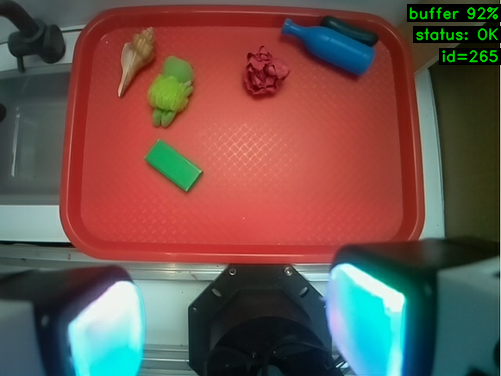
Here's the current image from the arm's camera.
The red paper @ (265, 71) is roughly five centimetres across.
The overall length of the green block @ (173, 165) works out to six centimetres.
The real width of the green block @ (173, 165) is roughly three centimetres.
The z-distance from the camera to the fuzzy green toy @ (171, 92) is twenty-eight centimetres.
